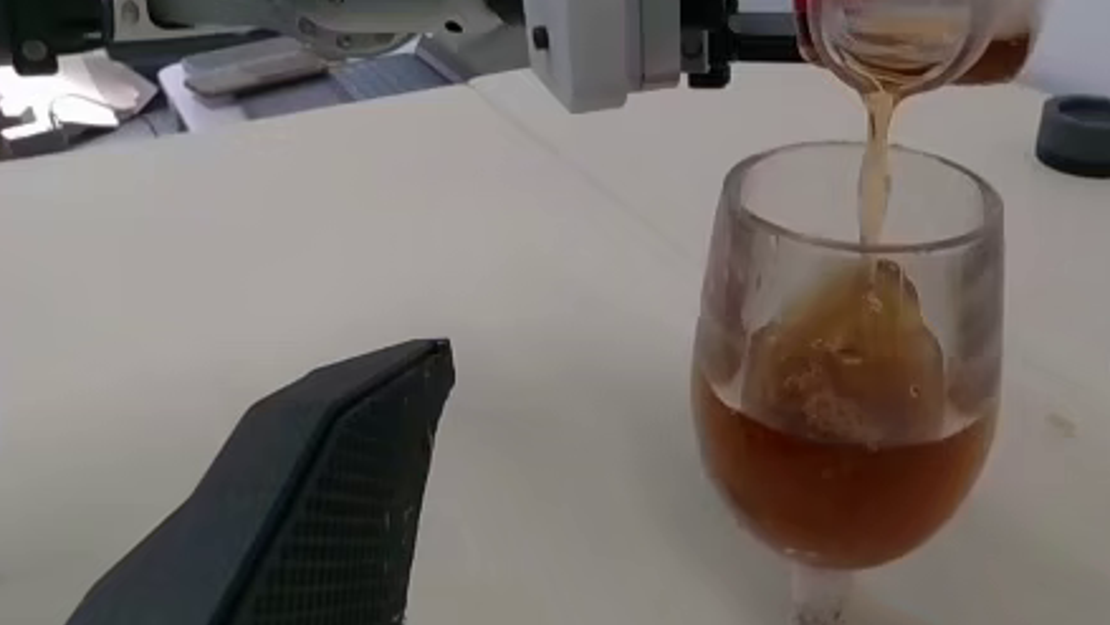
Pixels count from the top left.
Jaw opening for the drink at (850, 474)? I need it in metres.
0.055 metres
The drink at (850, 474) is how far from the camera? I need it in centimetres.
19.8 centimetres
